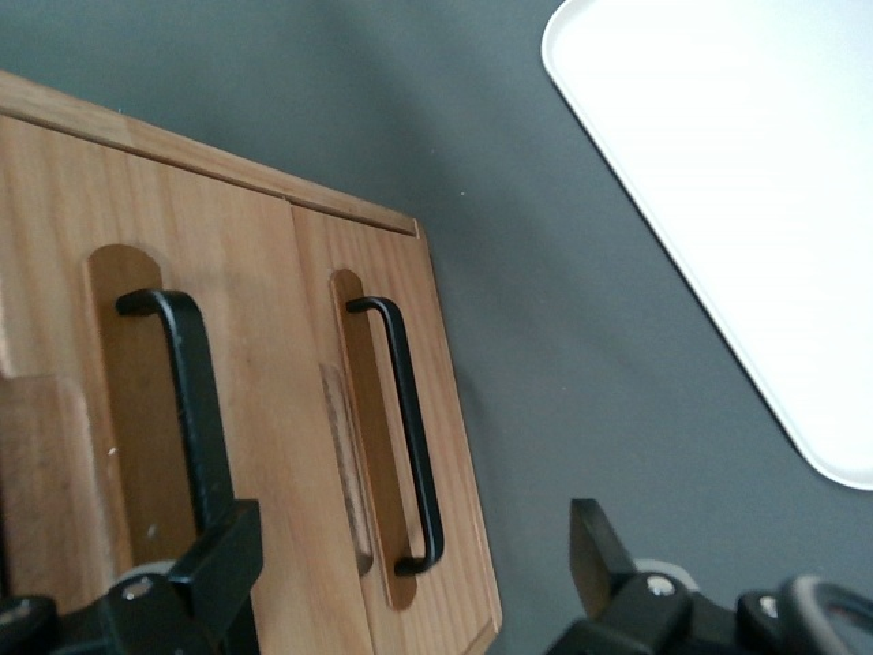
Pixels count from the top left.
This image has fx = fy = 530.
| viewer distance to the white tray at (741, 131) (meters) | 0.345 |
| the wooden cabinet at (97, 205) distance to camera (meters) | 0.193 |
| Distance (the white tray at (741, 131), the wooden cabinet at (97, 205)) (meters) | 0.369 |
